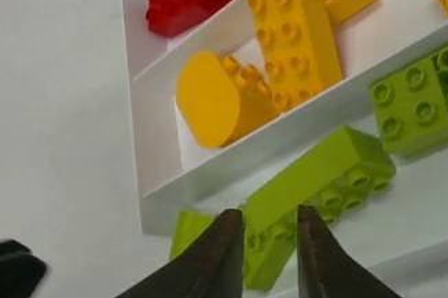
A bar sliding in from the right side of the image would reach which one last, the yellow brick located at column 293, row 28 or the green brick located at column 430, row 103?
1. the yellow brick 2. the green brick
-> 1.
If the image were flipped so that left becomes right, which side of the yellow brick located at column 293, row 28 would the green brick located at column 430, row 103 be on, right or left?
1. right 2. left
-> 2.
